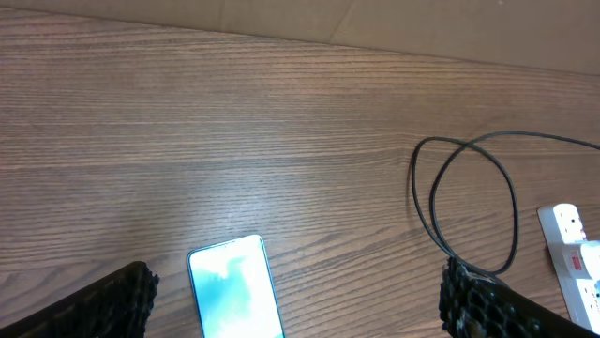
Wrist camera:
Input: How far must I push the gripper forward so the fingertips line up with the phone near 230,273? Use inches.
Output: 6.0 in.
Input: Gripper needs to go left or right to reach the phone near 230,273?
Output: Left.
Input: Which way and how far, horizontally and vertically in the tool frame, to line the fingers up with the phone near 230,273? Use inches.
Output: Left 2.7 in, down 6.0 in.
